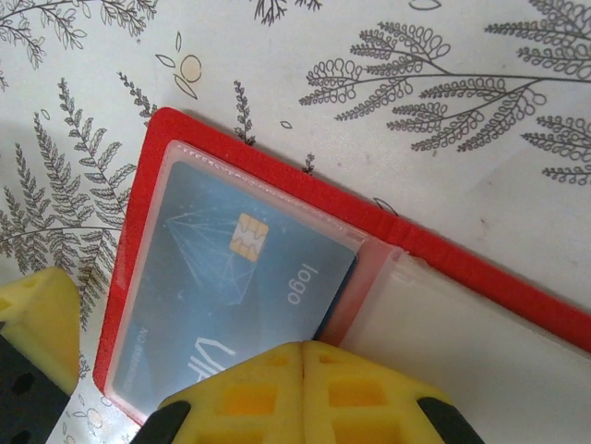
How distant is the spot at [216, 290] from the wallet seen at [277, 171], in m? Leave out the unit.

0.038

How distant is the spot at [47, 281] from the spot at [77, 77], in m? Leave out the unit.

0.069

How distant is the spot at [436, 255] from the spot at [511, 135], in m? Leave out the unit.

0.029

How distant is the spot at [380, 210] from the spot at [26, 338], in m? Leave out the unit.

0.104

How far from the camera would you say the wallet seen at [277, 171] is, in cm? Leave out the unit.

9.1

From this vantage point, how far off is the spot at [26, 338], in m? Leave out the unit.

0.101

